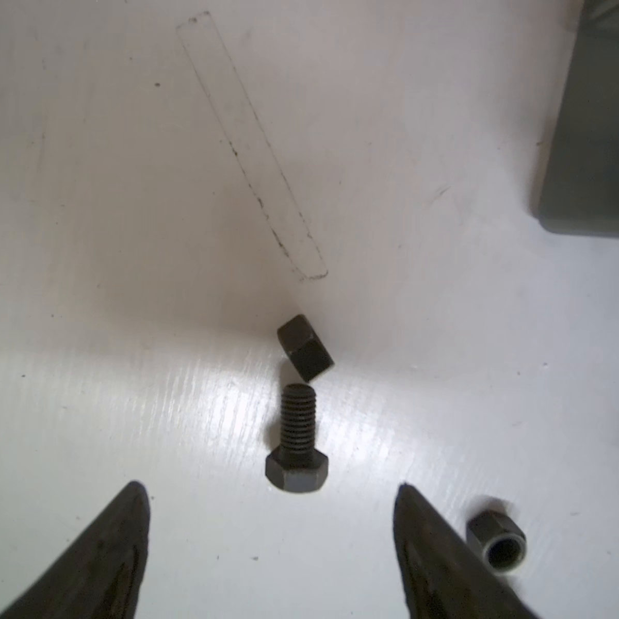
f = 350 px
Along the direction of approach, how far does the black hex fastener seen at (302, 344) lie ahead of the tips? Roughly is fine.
Approximately 3 cm
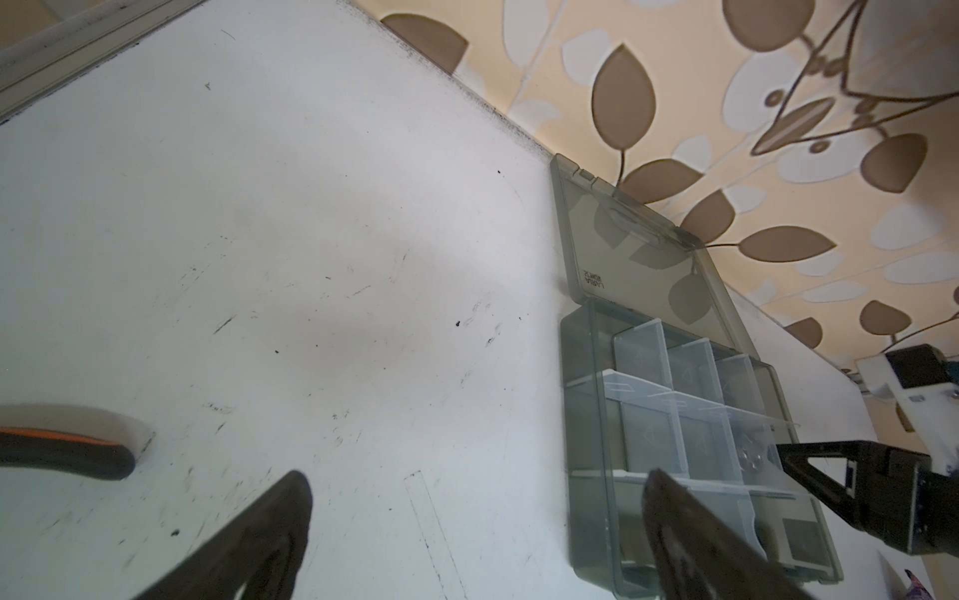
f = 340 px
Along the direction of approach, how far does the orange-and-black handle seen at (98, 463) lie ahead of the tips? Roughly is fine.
Approximately 4 cm
